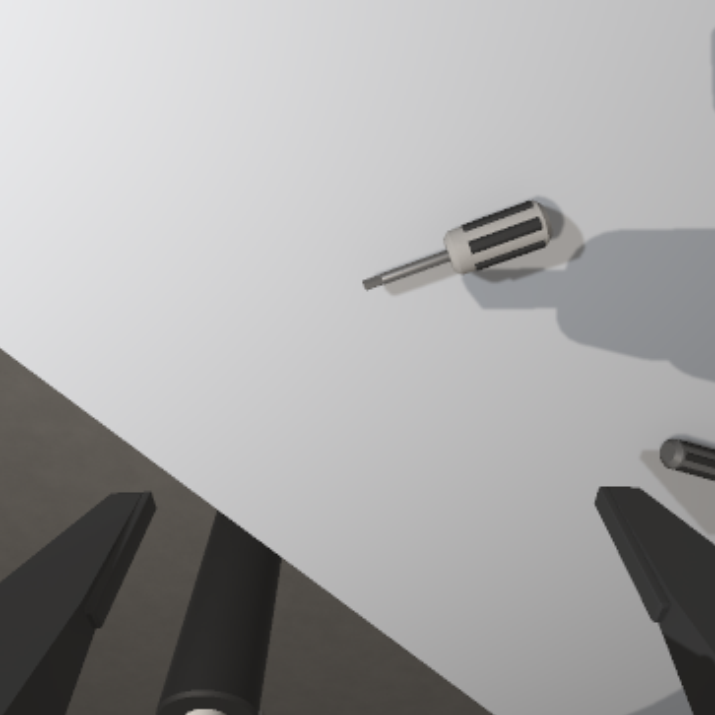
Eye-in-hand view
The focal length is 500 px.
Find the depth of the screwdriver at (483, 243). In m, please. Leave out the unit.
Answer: 0.230
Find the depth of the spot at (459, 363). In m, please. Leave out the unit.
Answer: 0.295
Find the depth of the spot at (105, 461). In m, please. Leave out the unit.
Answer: 1.188
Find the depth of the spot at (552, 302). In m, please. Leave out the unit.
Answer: 0.273
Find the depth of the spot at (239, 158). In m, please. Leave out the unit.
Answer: 0.232
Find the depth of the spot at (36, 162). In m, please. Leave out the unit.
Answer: 0.233
